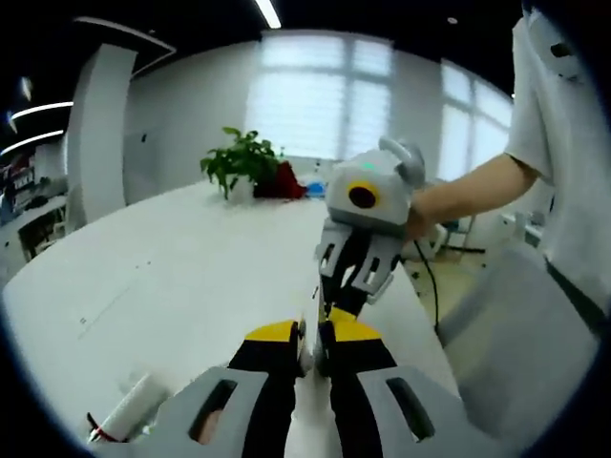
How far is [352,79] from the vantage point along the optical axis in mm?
1923

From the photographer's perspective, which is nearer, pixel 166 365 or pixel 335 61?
pixel 166 365

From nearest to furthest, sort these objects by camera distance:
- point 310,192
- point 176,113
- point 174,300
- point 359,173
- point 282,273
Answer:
point 359,173 → point 174,300 → point 282,273 → point 310,192 → point 176,113

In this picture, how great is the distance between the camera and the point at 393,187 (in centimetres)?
14.5

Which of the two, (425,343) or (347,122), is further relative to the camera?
(347,122)

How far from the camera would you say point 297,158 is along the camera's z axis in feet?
7.545

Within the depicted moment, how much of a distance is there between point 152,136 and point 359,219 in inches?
134.83

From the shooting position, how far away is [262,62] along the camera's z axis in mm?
1865

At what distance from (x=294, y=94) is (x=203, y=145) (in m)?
1.318

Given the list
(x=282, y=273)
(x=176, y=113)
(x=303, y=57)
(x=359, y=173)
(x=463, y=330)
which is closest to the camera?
(x=359, y=173)

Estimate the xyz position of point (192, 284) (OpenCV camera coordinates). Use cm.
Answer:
(-22.5, 10.9, 33.4)

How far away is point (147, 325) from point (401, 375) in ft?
1.133

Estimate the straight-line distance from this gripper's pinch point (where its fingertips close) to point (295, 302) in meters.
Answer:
0.224

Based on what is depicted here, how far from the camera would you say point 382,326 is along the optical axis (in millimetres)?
288

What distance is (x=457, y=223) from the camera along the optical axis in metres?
2.208

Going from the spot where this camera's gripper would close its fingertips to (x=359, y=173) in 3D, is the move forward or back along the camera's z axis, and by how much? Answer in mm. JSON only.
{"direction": "forward", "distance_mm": 25}

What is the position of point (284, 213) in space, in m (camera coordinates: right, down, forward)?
(-0.100, -0.059, 0.797)

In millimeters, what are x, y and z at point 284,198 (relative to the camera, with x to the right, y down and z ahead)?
(-124, -149, 1022)

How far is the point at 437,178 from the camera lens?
2257mm

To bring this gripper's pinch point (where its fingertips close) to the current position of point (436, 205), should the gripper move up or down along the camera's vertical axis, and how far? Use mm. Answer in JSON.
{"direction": "up", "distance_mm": 80}

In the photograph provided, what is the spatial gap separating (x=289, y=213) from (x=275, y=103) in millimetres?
1930

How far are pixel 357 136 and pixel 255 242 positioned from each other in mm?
2109

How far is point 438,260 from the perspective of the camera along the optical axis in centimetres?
228.3

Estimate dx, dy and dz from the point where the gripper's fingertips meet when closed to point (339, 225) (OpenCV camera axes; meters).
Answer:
(0.032, -0.053, 0.075)

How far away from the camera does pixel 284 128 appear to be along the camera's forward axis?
217.7 cm

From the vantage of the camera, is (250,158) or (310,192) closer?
(250,158)

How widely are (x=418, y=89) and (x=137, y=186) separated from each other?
4418mm
